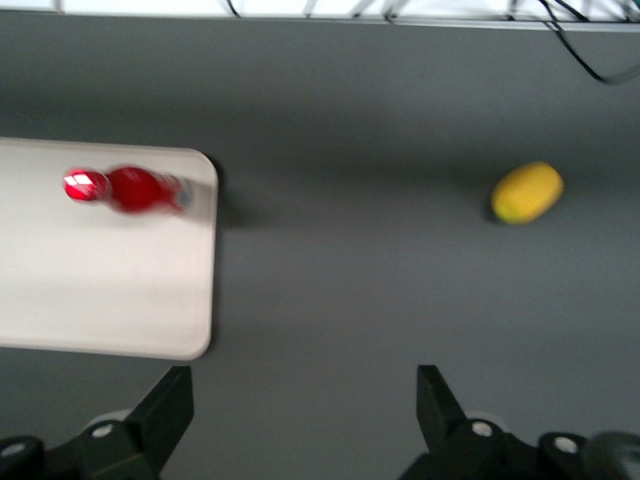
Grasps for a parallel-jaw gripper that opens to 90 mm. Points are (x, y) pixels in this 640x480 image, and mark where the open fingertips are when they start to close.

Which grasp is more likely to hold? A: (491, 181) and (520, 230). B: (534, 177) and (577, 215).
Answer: A

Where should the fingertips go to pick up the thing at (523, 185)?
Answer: [[503, 172], [538, 216]]

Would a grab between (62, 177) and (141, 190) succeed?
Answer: Yes

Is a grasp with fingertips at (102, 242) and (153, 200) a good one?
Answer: No

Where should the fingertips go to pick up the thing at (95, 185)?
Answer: [[112, 217], [117, 162]]

